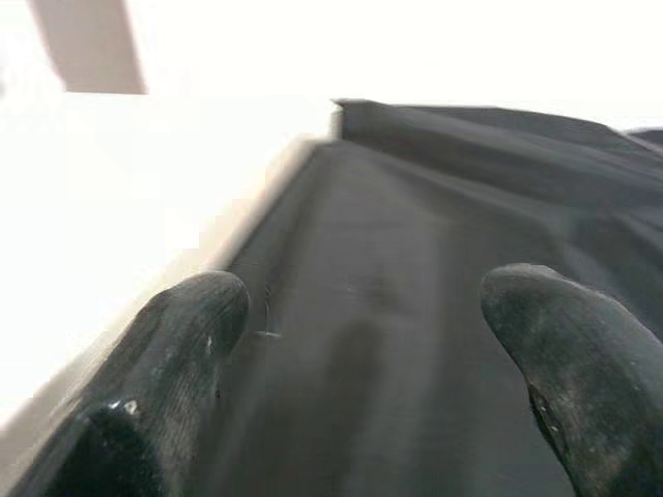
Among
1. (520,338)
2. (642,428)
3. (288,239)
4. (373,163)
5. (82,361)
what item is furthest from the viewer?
(373,163)

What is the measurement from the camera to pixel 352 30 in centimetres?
43.5

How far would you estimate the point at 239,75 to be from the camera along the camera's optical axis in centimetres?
47.0

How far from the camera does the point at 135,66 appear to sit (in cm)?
48.7

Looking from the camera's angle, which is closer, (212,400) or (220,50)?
(212,400)

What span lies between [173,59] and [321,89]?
0.570ft

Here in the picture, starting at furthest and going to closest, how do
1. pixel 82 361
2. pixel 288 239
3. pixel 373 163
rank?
pixel 373 163 → pixel 288 239 → pixel 82 361

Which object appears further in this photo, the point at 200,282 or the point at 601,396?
the point at 200,282

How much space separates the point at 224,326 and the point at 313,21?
431mm

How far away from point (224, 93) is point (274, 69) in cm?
6.5

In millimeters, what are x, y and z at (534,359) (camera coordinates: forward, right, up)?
(79, 39, -22)

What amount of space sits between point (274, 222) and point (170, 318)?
180mm

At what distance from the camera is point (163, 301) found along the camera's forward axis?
0.077 m

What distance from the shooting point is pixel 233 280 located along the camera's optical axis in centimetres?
9.3

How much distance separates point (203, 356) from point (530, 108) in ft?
1.522

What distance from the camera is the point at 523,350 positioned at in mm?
83

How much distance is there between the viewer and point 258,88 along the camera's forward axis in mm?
471

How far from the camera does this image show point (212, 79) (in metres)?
0.477

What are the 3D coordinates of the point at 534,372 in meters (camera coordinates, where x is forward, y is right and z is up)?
(0.079, 0.039, -0.025)

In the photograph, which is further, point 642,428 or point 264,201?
point 264,201

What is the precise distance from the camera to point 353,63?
44.7 cm

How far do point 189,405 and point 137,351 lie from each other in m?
0.012

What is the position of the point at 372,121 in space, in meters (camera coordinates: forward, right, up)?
(0.386, 0.039, 0.111)
